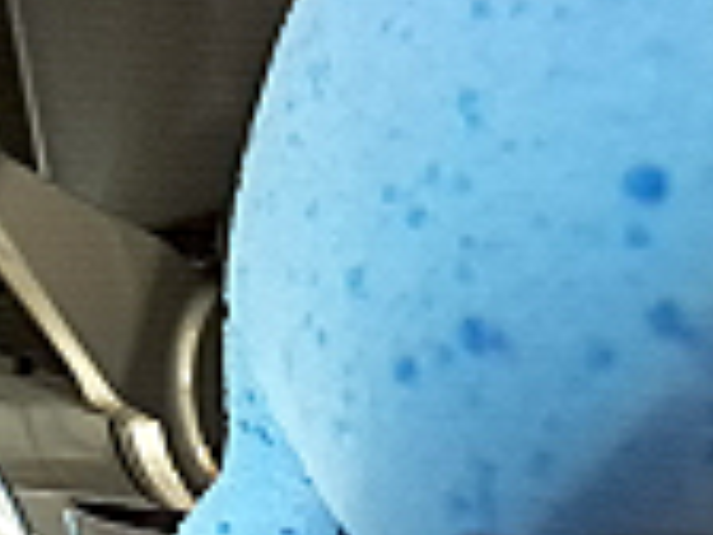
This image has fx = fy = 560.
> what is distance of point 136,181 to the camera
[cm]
35 cm.
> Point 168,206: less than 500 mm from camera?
Yes
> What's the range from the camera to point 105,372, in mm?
Looks like 209 mm.
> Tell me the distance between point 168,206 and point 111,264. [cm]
Close to 14 cm.
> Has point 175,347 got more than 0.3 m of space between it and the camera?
No
